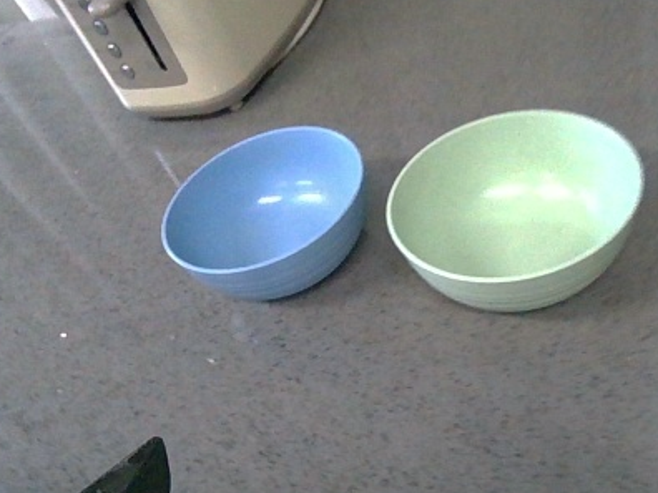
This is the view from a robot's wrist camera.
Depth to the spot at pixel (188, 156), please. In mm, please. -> The spot at pixel (188, 156) sits about 580 millimeters away.
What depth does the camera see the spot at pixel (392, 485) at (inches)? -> Its depth is about 11.8 inches.
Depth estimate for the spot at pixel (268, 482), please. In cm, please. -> Looks like 32.3 centimeters.
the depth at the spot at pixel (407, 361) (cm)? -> About 34.8 centimeters.
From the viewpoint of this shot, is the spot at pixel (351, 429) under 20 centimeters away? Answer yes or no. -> No
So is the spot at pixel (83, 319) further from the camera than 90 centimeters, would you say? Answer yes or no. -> No
